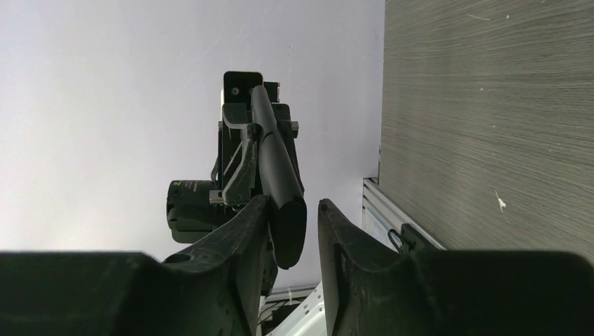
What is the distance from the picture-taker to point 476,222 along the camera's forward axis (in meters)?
0.362

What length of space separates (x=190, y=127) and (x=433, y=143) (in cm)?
47.6

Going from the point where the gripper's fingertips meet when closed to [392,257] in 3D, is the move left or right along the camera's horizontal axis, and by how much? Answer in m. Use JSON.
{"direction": "right", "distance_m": 0.026}

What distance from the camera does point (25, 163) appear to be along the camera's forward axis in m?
0.617

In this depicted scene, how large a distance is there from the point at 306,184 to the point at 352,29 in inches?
14.03

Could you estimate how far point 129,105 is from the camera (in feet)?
2.016

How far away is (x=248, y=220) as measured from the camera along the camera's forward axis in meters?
0.107

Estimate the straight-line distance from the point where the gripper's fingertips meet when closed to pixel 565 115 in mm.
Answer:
251

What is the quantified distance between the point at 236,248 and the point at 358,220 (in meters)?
0.719

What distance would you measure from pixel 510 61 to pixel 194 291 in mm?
358

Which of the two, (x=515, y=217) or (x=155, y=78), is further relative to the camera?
(x=155, y=78)

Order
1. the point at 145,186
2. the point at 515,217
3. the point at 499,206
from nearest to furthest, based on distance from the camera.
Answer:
the point at 515,217 < the point at 499,206 < the point at 145,186

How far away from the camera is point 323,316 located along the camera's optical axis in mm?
411

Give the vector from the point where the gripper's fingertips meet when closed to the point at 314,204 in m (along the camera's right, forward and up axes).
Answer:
(0.042, 0.591, -0.070)

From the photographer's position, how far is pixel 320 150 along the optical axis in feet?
2.306

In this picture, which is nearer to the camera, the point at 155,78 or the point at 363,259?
the point at 363,259

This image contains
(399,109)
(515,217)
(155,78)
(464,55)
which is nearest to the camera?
(515,217)

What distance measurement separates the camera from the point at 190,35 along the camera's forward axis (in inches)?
23.39

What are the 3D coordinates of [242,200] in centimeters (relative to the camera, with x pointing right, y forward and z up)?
(-4.4, 23.5, -2.4)

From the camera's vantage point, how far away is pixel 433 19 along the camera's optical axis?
16.20 inches

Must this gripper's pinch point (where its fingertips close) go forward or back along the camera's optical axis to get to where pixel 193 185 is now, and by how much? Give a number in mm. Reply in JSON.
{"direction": "forward", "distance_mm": 177}

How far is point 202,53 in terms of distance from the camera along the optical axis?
1.990ft

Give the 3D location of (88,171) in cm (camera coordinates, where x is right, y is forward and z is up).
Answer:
(-44.8, 64.0, -0.4)

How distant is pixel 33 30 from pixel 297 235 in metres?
0.703

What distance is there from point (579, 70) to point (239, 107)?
28.0 centimetres

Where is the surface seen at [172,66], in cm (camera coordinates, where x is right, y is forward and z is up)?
(-25.4, 60.6, 20.6)

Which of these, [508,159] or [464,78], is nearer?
[508,159]
